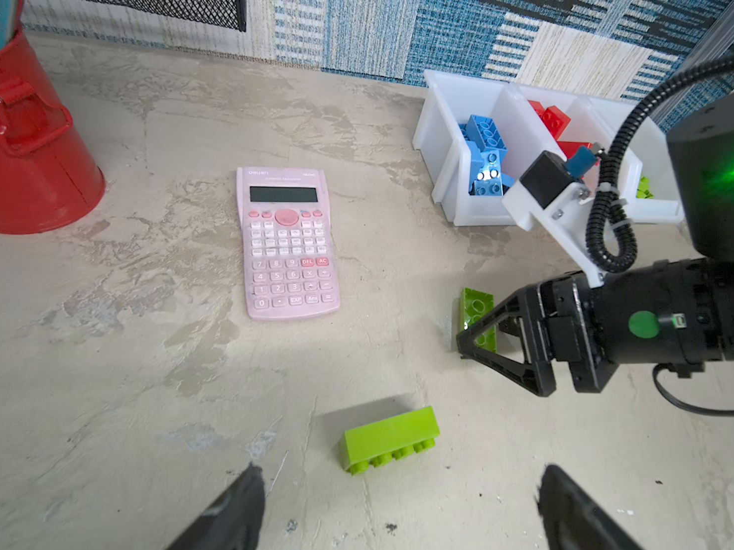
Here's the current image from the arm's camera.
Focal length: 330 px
Quick check: the pink calculator wider than 0.035 metres? (yes/no)
Answer:
Yes.
Is it the red lego at (561, 119) or the green lego at (398, 436) that's closer to the camera?
Answer:
The green lego.
how far between the pink calculator at (292, 289) and the red lego at (561, 119)
No need to be exact.
Answer:
0.41 metres.
